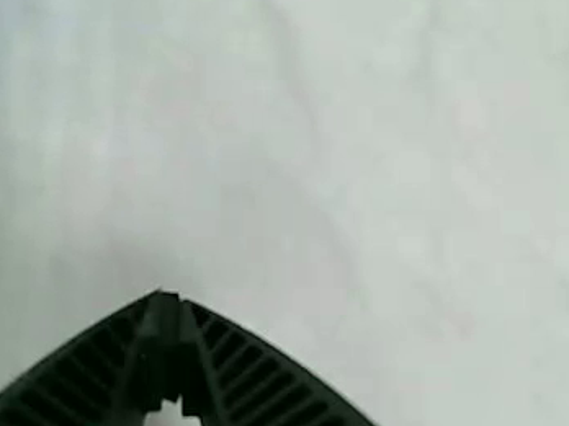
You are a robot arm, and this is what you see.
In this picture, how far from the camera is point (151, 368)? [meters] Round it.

The camera is 0.11 m from point (151, 368).

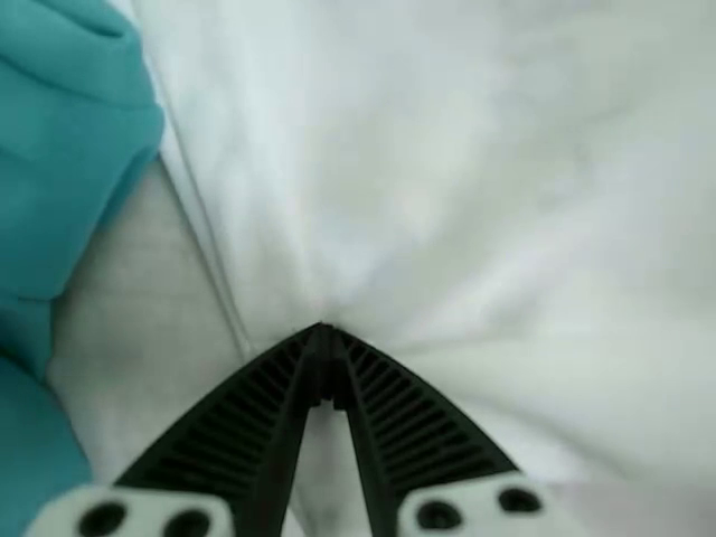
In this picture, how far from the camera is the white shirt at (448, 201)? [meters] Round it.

The camera is 0.11 m from the white shirt at (448, 201).

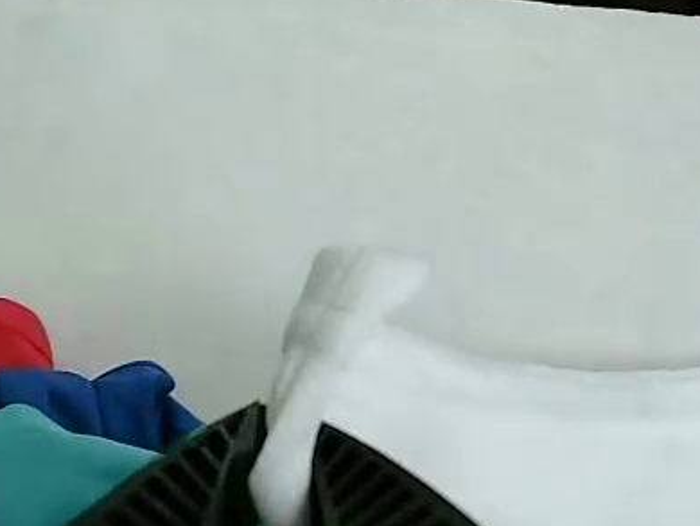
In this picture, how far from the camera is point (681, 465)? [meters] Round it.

The camera is 0.25 m from point (681, 465).

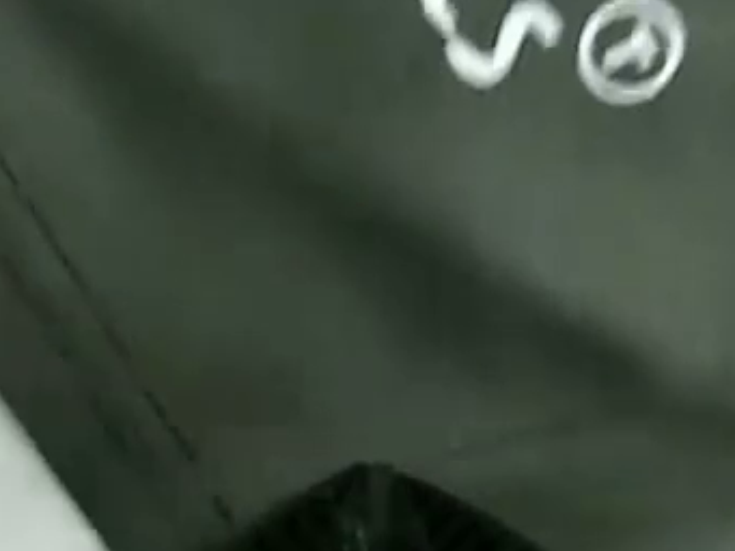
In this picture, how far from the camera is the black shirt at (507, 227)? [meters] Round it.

The camera is 0.14 m from the black shirt at (507, 227).

